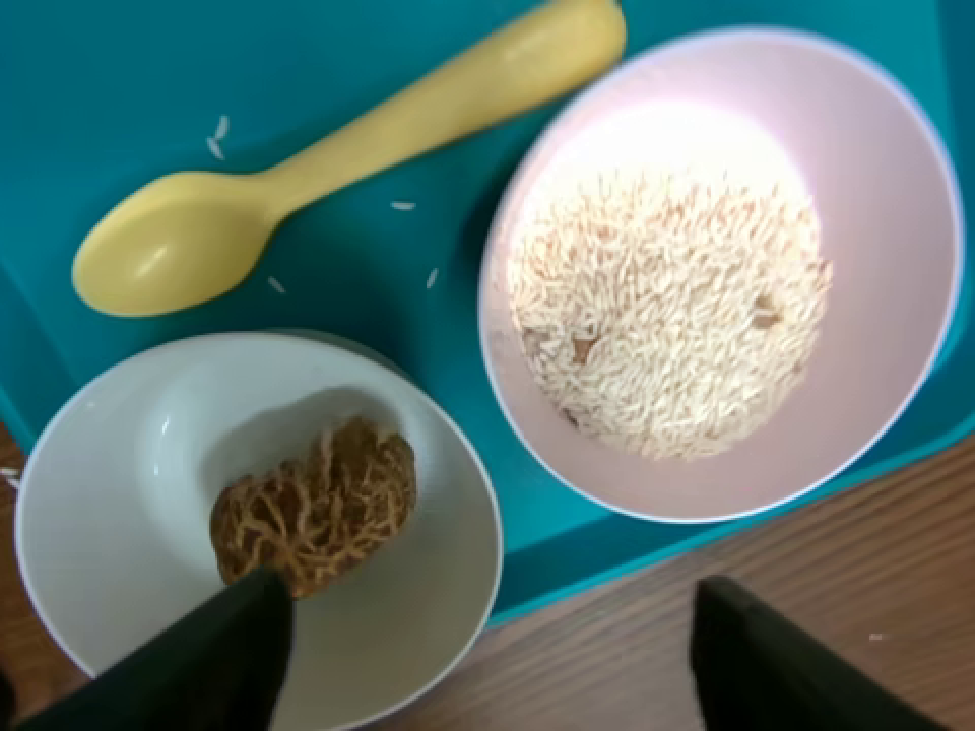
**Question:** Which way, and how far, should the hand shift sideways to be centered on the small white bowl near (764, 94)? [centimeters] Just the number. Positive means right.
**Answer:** 6.5

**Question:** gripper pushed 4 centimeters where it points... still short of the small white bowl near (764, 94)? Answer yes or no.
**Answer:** Yes

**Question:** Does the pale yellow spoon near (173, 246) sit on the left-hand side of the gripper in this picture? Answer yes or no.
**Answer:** Yes

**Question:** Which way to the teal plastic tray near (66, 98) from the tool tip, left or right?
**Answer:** left

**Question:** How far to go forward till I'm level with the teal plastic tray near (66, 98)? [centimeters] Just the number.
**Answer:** 11.1

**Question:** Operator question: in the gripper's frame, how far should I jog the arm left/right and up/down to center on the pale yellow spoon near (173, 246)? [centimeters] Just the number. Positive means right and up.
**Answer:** (-8.0, 2.7)

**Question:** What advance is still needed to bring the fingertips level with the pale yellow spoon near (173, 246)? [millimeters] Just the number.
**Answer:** 92

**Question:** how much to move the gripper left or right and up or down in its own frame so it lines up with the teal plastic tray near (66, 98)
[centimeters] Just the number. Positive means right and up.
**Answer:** (-11.0, 6.0)

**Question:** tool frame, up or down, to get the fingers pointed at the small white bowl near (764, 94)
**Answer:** up

